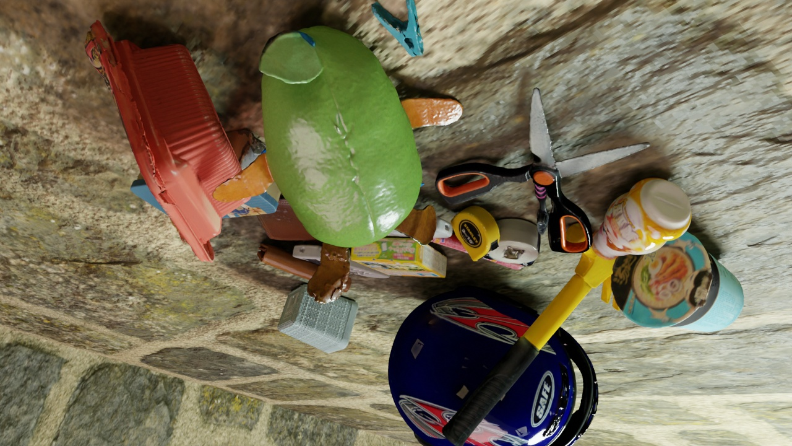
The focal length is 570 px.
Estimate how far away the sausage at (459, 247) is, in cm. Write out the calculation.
Edges: (437, 238), (524, 267)
Physical size across the view: about 11.8 cm
Size in pixels = sqrt((524 - 437)^2 + (267 - 238)^2) = 92 px
Distance from the camera = focal length * physical size / size in pixels = 570 * 11.8 / 92 = 73.1 cm
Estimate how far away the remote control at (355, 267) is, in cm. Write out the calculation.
Edges: (293, 248), (389, 275)
Physical size across the view: about 14.1 cm
Size in pixels = sqrt((389 - 293)^2 + (275 - 248)^2) = 100 px
Distance from the camera = focal length * physical size / size in pixels = 570 * 14.1 / 100 = 80.4 cm
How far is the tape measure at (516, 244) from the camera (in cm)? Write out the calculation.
Edges: (485, 256), (537, 256)
Physical size across the view: about 6.3 cm
Size in pixels = 537 - 485 = 52 px
Distance from the camera = focal length * physical size / size in pixels = 570 * 6.3 / 52 = 69.1 cm
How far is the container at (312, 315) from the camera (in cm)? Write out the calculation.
Edges: (283, 308), (352, 330)
Physical size across the view: about 13.0 cm
Size in pixels = sqrt((352 - 283)^2 + (330 - 308)^2) = 72 px
Distance from the camera = focal length * physical size / size in pixels = 570 * 13.0 / 72 = 102.9 cm
